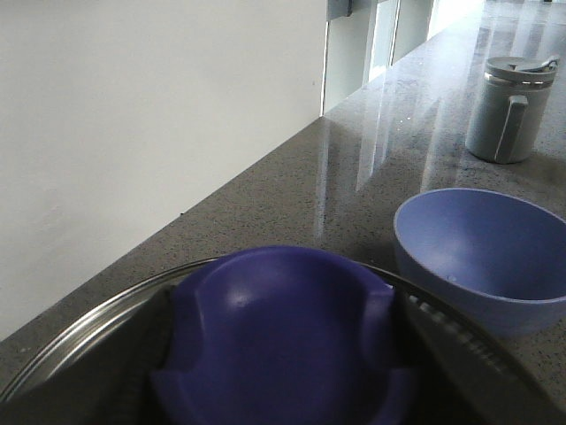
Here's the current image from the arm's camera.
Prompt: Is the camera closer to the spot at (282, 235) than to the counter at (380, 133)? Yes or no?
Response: Yes.

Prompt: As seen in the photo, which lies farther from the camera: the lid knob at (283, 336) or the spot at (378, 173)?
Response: The spot at (378, 173).

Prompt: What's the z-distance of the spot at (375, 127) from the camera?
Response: 69.9 cm.

